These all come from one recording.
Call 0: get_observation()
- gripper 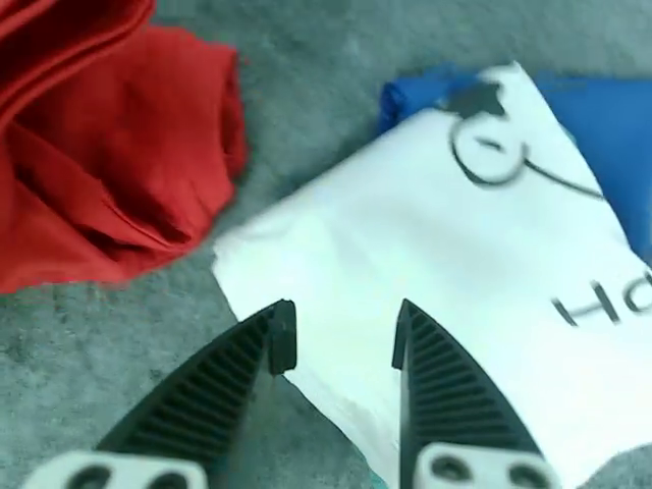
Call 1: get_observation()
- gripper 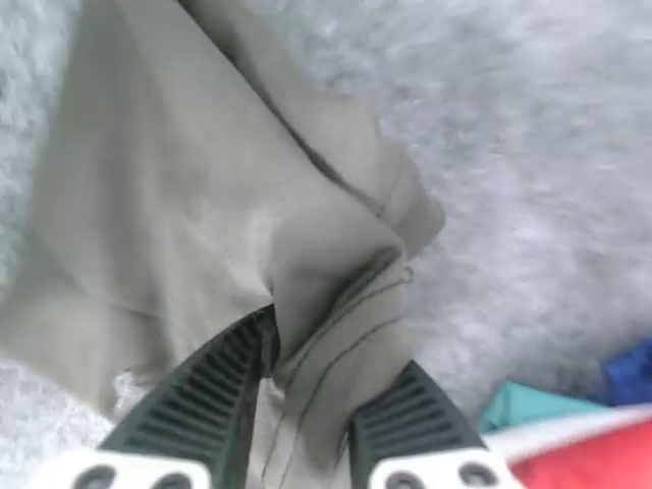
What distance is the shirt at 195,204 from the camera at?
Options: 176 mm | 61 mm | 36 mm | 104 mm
176 mm
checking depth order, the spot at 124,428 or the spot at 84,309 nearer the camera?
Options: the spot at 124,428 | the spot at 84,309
the spot at 124,428
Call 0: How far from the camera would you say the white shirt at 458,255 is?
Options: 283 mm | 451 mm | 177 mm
177 mm
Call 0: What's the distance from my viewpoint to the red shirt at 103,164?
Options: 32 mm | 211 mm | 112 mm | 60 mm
211 mm
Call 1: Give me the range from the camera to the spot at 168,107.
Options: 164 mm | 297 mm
164 mm
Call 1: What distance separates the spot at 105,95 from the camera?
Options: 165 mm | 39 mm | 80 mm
165 mm
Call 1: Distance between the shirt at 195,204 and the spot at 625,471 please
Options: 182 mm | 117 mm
182 mm
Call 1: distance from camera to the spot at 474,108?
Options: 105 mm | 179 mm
179 mm
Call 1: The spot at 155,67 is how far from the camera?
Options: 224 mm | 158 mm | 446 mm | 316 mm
158 mm
